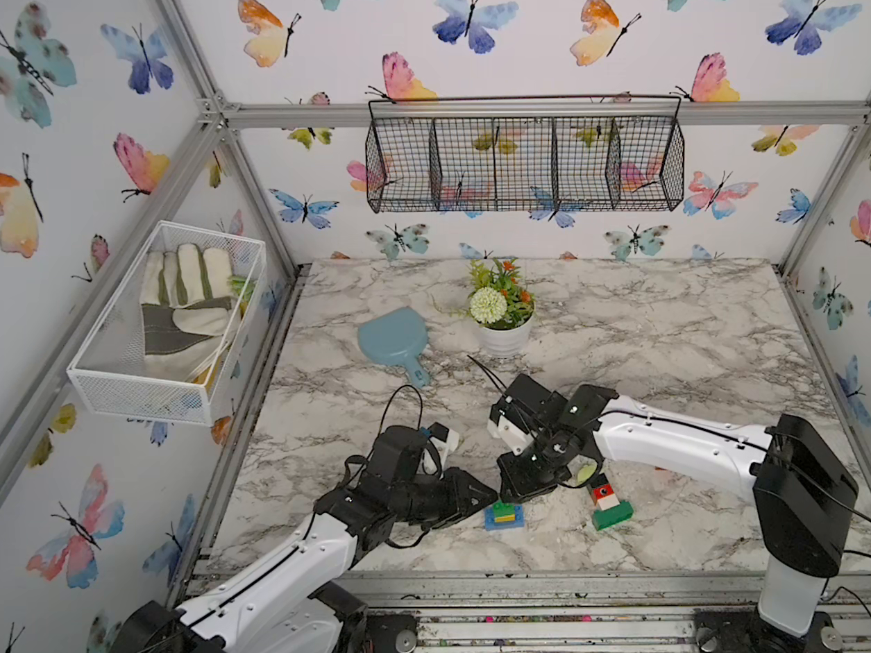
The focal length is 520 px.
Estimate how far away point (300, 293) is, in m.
1.213
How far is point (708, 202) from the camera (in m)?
1.140
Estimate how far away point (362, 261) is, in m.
1.260
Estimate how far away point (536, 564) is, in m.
0.827
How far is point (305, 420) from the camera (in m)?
0.990
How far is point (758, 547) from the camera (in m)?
0.844
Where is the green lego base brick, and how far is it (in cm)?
(607, 518), 85.2 cm
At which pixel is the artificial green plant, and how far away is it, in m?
(497, 300), 0.933 m
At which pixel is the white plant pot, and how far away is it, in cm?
(495, 340), 103.2 cm
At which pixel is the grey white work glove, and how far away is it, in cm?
(191, 313), 76.7 cm
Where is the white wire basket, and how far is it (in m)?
(191, 313), 0.767 m
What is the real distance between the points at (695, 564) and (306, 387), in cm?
77.1
